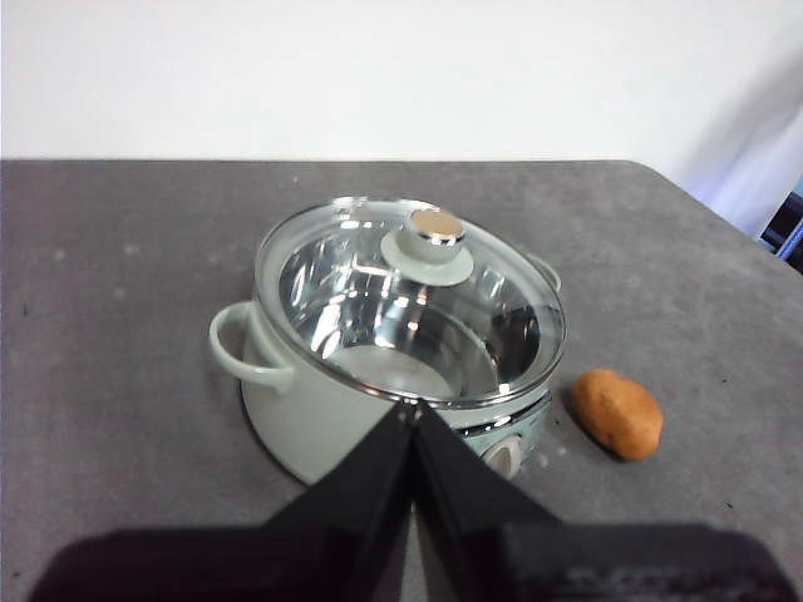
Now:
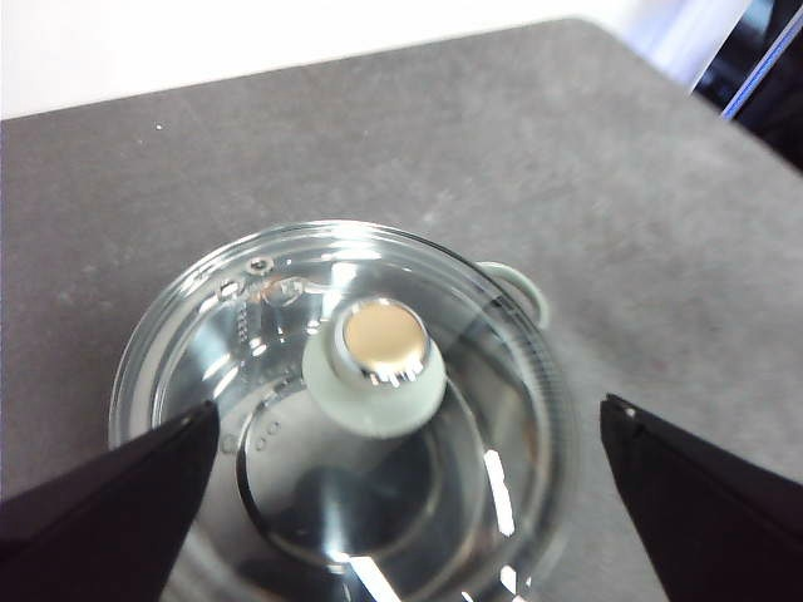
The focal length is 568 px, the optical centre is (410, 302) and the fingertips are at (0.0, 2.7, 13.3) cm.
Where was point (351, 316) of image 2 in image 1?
[418, 212]
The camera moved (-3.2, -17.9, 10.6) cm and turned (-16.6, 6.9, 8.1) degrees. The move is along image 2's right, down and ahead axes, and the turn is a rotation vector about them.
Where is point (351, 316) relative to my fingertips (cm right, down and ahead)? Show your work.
Match in image 1: (418, 212)
Lens distortion: small
Corrected for the turn = (418, 212) rotated by (16.6, -6.9, -8.1) degrees = (320, 34)
Shift in y = 34 - 316 = -282 px
Pixels from centre = 34 - 302 = -268 px
Depth = (focal length · move down - pixels from centre · move ahead) / shift = (568 · (-17.9) - (-268) · 10.6) / (-282) = (-10167.2 - (-2840.8)) / (-282) = -7326.4 / (-282) = 26.0 cm
Right of the camera = (x - centre x) · depth / focal length = (351 - 410) · 26.0 / 568 = -2.7 cm
Down from the camera = (y - centre y) · depth / focal length = (316 - 302) · 26.0 / 568 = 0.6 cm
Offset = (right, down, depth) - fingertips = (-2.7, 0.6, 26.0) - (0.0, 2.7, 13.3) = (-2.7, -2.1, 12.7) cm
If I closed now, would that point be between the fingertips? no
